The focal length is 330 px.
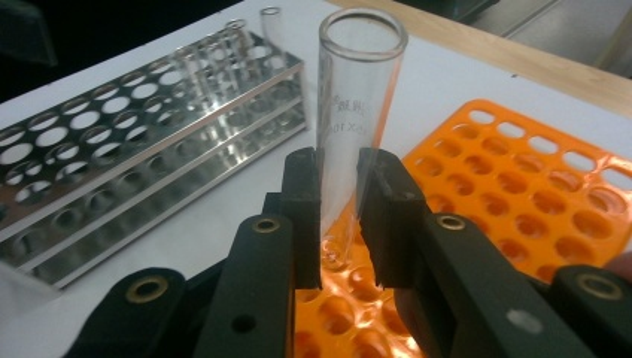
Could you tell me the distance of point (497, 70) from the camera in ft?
1.154

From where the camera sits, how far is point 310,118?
30.8 cm

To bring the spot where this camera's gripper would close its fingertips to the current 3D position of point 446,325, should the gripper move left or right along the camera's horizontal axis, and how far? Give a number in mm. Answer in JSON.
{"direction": "right", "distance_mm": 18}

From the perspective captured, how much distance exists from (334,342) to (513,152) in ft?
0.551

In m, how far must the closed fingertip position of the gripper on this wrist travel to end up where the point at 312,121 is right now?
0.218

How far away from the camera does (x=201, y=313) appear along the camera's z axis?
6.2 cm

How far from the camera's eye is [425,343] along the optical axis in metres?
0.071

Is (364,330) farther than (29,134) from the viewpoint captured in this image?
No

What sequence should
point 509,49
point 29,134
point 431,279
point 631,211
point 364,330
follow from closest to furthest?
point 431,279 → point 364,330 → point 631,211 → point 29,134 → point 509,49

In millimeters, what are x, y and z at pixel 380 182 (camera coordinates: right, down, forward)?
(16, 1, 81)

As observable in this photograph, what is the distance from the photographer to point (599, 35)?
62.96 inches

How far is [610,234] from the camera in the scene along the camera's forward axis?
0.174 m

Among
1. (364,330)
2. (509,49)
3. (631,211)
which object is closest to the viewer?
(364,330)

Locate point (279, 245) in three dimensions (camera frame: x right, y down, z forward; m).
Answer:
(-0.007, 0.014, 0.066)

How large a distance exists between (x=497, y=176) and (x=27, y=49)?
0.262 m

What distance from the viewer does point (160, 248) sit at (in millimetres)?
246

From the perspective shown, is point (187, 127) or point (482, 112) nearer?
point (187, 127)

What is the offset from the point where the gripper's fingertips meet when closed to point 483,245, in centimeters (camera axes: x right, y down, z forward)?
(2.6, 0.7, -4.6)

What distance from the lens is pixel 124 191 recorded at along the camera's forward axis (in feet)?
0.752

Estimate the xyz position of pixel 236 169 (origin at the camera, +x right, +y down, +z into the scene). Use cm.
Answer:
(-6.8, -0.8, 27.9)

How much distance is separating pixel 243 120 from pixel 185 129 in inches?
2.15

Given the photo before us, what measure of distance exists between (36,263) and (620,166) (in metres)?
0.373

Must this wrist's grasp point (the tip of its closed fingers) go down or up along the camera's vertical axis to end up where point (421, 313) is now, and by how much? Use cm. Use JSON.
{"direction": "down", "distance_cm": 2.4}

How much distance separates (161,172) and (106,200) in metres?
0.041

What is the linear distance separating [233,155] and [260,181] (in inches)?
1.23

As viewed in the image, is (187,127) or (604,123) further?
(604,123)

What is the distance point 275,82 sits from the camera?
25.3 centimetres
